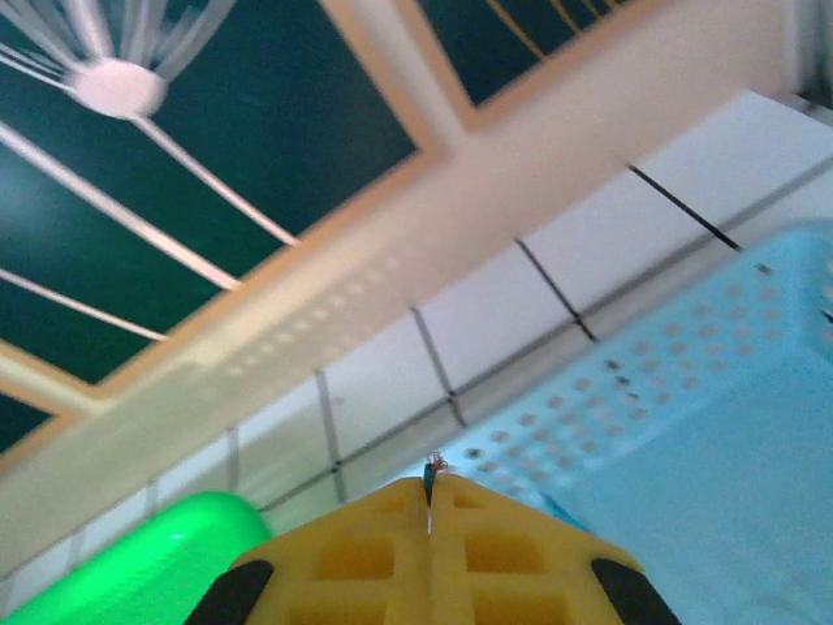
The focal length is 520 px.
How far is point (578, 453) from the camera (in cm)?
26.2
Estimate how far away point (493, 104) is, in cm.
33.0
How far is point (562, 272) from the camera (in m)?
0.36
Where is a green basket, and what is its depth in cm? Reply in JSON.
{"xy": [149, 580], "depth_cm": 29.6}
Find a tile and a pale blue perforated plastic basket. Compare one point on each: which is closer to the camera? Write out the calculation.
Tile: pixel (501, 306), depth ≈ 37.7 cm
Pale blue perforated plastic basket: pixel (681, 442), depth ≈ 25.7 cm
Compare the depths: 25.7 < 37.7
Answer: pale blue perforated plastic basket
